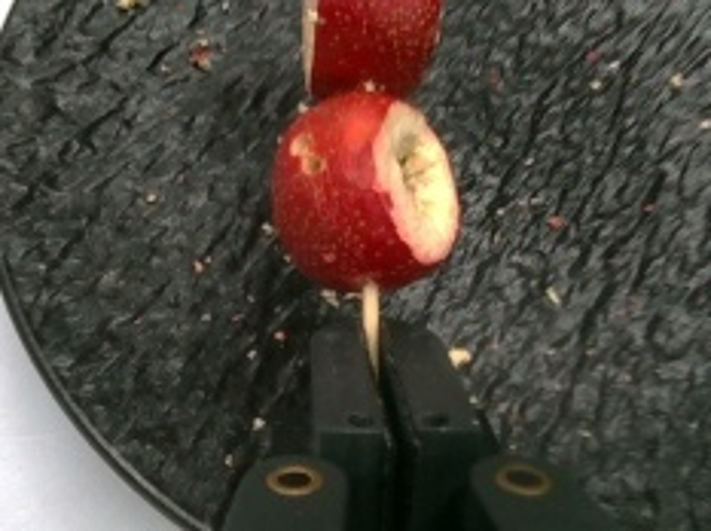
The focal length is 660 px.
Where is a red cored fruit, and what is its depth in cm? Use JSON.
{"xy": [361, 181], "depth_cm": 8.6}
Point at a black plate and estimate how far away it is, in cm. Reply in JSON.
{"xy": [660, 105], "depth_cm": 16.5}
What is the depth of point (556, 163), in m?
0.159
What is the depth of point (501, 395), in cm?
13.7
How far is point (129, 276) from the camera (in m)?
0.133
